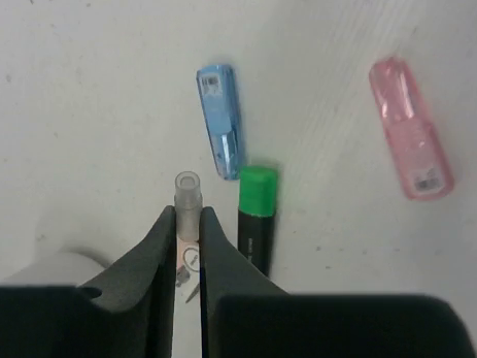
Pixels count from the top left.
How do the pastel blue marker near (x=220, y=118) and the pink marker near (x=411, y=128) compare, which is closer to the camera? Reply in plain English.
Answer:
Of the pastel blue marker near (x=220, y=118) and the pink marker near (x=411, y=128), the shallower in depth is the pink marker.
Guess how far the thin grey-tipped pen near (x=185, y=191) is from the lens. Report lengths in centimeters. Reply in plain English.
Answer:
Relative to the camera, the thin grey-tipped pen near (x=185, y=191) sits at a depth of 13.6 cm.
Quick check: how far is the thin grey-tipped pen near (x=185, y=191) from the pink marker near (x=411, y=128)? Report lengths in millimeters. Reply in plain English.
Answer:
The pink marker near (x=411, y=128) lies at a distance from the thin grey-tipped pen near (x=185, y=191) of about 155 mm.
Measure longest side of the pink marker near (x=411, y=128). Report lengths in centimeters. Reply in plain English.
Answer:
The estimate for the length of the pink marker near (x=411, y=128) is 8.6 cm.
